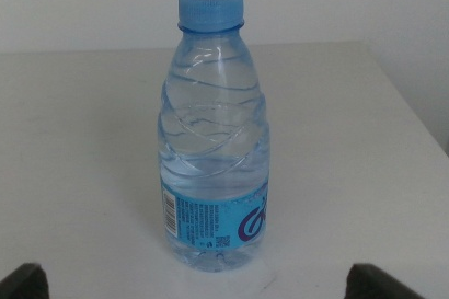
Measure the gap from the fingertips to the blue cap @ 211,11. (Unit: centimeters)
~14.8 centimeters
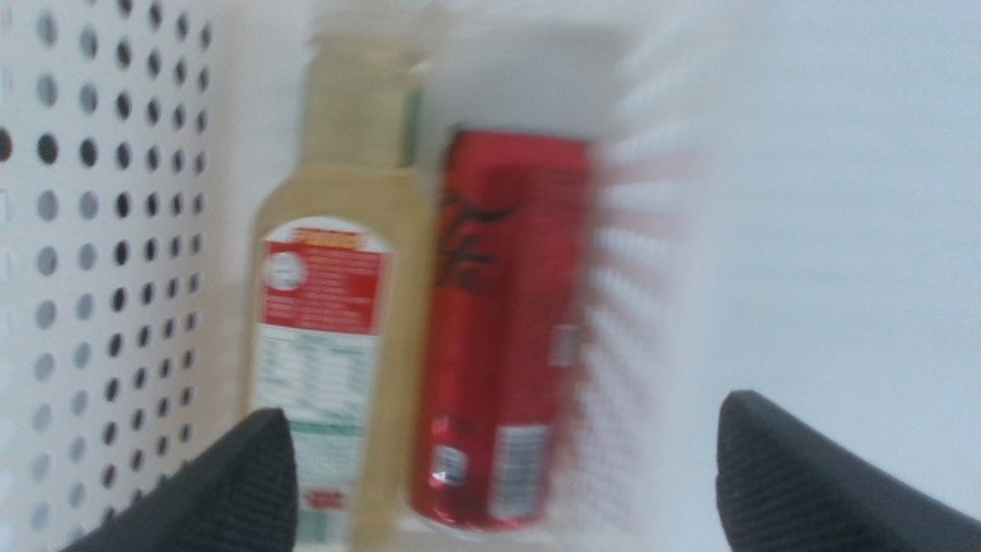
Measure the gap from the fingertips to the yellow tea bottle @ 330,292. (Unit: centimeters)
~11.7 centimeters
